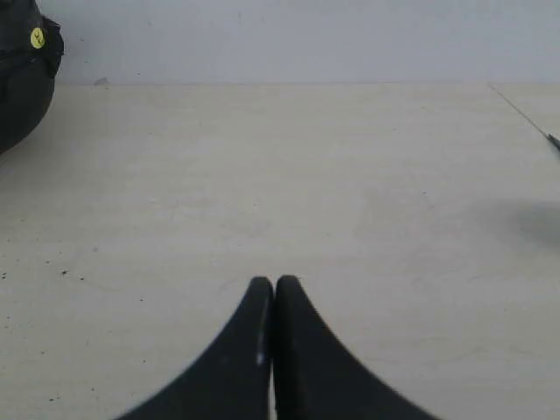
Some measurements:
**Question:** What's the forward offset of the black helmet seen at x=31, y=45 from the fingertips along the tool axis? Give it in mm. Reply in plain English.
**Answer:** Only counting the approach direction, the black helmet seen at x=31, y=45 is forward of the fingertip plane by 342 millimeters.

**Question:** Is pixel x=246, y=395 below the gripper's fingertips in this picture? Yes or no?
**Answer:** Yes.

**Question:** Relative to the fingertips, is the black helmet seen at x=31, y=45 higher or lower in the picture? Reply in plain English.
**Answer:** In the picture, the black helmet seen at x=31, y=45 appears higher than the fingertips.

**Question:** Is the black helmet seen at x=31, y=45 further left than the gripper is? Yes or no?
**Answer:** yes

